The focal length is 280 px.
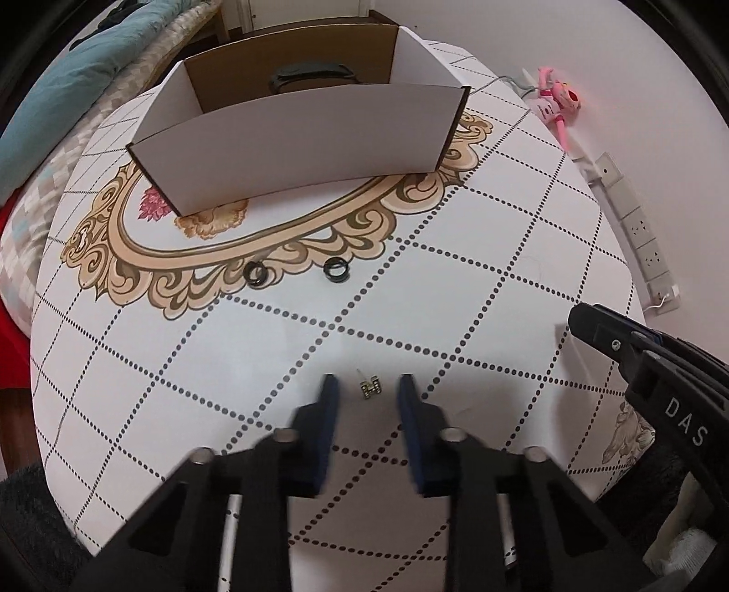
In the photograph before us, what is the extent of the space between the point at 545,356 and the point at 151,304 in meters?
0.24

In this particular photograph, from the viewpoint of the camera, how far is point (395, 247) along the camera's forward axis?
0.497 ft

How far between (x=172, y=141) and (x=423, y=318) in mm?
158

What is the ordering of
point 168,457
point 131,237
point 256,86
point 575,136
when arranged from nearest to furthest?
point 168,457 < point 131,237 < point 256,86 < point 575,136

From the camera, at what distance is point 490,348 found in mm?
139

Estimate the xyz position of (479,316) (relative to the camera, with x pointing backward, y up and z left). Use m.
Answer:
(-0.144, -0.004, -0.062)

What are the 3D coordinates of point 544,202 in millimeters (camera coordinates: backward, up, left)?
(-174, 83, -138)

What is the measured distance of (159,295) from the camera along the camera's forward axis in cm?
13.4

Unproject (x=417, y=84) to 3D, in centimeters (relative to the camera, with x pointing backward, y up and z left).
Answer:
(-9.9, 10.7, -2.4)

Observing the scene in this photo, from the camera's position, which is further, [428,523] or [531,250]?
[531,250]

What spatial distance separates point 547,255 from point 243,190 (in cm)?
20.2

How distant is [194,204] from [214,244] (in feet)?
0.11

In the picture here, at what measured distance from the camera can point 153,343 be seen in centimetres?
12.6

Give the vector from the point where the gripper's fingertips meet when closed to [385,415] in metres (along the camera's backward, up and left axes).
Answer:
(0.004, -0.016, -0.010)

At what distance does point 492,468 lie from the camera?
0.06m

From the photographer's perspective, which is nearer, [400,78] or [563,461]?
[563,461]

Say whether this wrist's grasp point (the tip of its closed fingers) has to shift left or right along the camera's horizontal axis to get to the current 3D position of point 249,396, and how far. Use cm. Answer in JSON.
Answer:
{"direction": "left", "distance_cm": 5.7}

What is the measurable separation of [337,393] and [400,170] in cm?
13.8

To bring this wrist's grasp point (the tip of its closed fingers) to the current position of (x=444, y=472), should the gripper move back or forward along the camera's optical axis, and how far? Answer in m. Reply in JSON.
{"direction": "back", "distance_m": 0.062}

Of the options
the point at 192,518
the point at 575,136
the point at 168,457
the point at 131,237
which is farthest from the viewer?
the point at 575,136

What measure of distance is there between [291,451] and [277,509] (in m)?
0.02

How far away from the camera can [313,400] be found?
127 mm

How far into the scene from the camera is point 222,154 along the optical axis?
0.12 m

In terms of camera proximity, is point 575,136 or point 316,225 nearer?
point 316,225

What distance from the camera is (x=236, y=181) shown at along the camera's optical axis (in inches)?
5.40

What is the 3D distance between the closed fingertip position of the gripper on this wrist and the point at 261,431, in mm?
58

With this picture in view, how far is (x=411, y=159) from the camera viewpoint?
0.506ft
